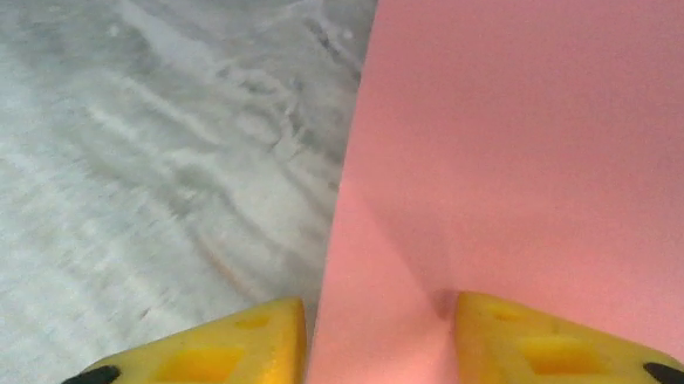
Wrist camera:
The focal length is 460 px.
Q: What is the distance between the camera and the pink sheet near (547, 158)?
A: 9.2 centimetres, roughly.
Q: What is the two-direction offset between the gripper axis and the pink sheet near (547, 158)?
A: You'd move 3.3 centimetres to the right and 3.0 centimetres up.
